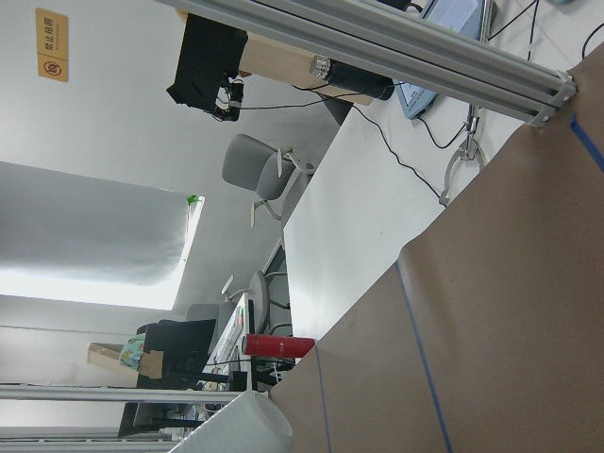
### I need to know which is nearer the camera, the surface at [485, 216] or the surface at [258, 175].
the surface at [485, 216]

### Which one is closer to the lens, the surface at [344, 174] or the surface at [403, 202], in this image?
the surface at [403, 202]

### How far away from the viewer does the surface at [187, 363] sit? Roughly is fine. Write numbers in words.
two hundred seventeen centimetres

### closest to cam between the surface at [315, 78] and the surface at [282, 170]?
the surface at [315, 78]

